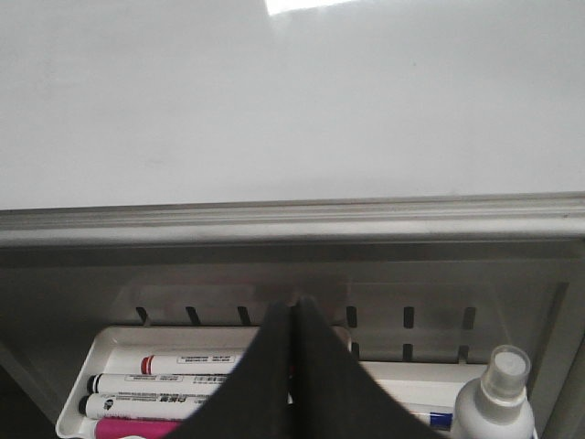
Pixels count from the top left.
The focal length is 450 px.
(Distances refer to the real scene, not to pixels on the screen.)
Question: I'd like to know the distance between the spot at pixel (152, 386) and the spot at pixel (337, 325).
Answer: 14.0 cm

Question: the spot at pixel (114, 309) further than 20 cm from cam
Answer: yes

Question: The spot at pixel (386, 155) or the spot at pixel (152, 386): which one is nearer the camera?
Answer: the spot at pixel (386, 155)

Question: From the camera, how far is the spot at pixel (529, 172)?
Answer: 20.5 cm

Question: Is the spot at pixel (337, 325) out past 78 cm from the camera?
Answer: no

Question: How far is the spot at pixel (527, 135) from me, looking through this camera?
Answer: 20.5 cm

